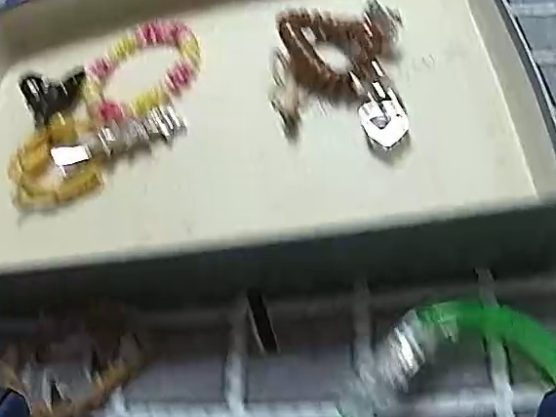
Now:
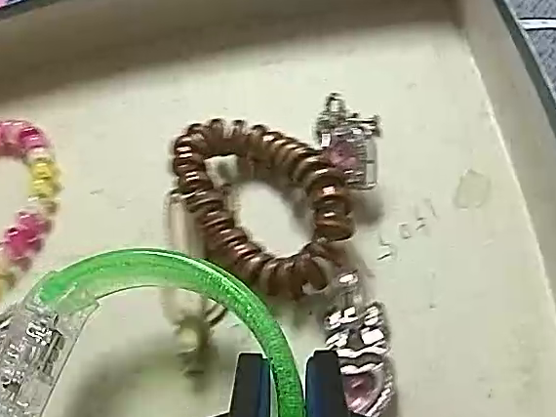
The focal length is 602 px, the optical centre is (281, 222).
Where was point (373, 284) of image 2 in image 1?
[394, 88]
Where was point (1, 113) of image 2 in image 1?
[152, 25]
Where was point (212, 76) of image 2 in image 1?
[291, 1]
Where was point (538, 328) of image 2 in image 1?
[494, 110]
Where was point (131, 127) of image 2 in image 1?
[238, 30]
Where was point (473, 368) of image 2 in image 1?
[454, 127]
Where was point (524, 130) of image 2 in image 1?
[484, 12]
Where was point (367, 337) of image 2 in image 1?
[390, 109]
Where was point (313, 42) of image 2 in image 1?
out of view
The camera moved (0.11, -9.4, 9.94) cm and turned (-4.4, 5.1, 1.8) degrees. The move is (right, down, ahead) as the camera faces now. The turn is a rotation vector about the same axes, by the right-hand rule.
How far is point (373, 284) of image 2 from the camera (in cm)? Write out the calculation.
Same point in image 1: (394, 88)
Lens distortion: small
With the camera's turn undone = (394, 88) rotated by (4.4, -5.1, -1.8) degrees = (336, 38)
Shift in y = 38 - 284 = -246 px
Pixels from centre = 38 - 222 = -184 px
Depth = (focal length * move down - pixels from centre * move ahead) / shift = (602 * (-9.4) - (-184) * 9.94) / (-246) = (-5658.8 - (-1828.96)) / (-246) = -3829.84 / (-246) = 15.6 cm
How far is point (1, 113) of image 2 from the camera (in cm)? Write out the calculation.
Same point in image 1: (152, 25)
Lens distortion: too large to triangulate
Depth by eye: about 21.4 cm
